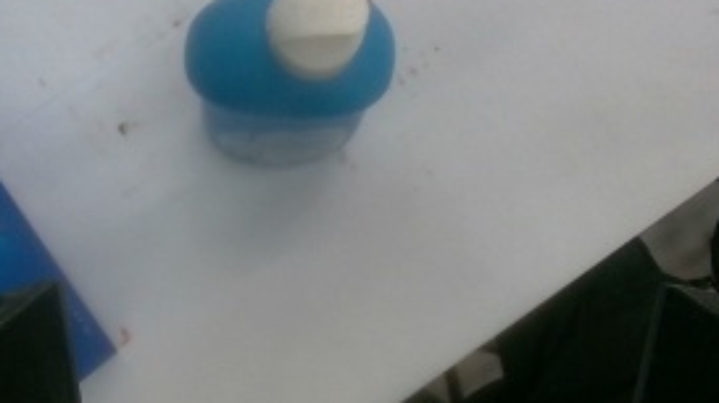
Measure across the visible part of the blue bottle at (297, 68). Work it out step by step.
Actual span: about 7.7 cm
Edges: (199, 93), (391, 45)
Span in the image = sqrt((391 - 199)^2 + (93 - 45)^2) = 198 px
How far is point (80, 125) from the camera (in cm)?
36.8
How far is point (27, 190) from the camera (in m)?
0.37
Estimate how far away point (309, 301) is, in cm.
38.9
